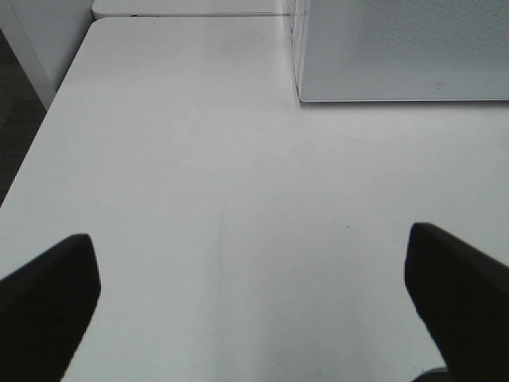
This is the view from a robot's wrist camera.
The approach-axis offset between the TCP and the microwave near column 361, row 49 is 38.5 cm.
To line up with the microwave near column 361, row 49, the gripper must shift right.
